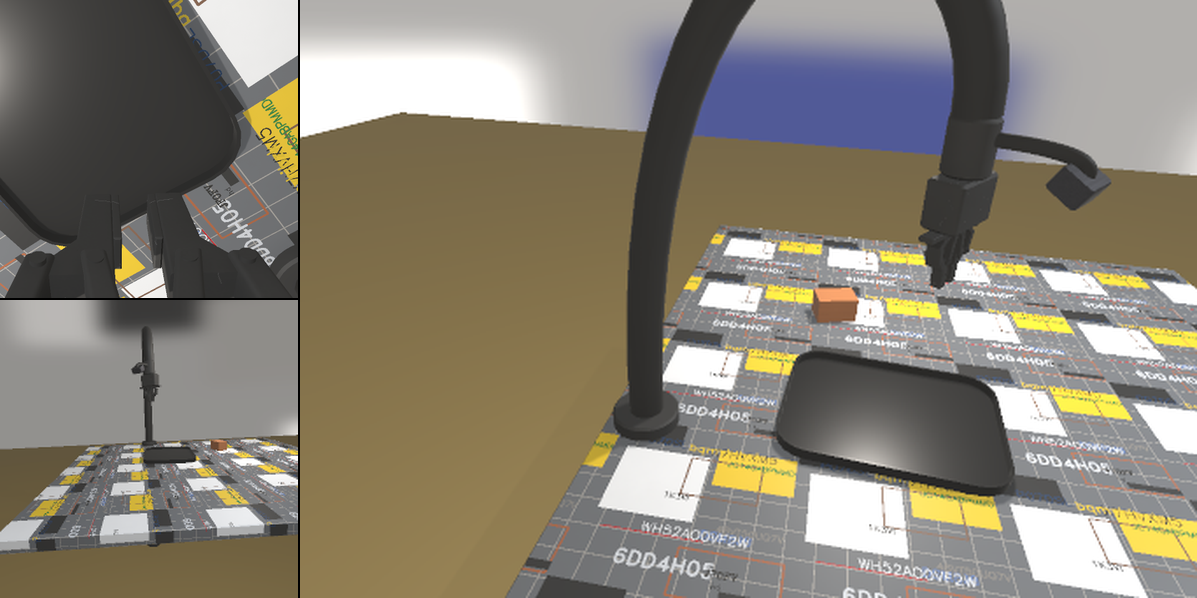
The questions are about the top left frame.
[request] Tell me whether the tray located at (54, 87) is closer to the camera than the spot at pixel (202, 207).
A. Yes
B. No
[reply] A
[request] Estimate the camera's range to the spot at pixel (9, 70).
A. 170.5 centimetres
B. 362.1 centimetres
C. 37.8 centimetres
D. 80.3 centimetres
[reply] C
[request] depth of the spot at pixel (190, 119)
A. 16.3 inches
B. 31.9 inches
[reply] A
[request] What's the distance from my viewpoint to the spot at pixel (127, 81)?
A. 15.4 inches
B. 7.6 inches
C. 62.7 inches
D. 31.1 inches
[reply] A
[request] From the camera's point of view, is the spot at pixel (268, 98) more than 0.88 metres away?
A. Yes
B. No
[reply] B
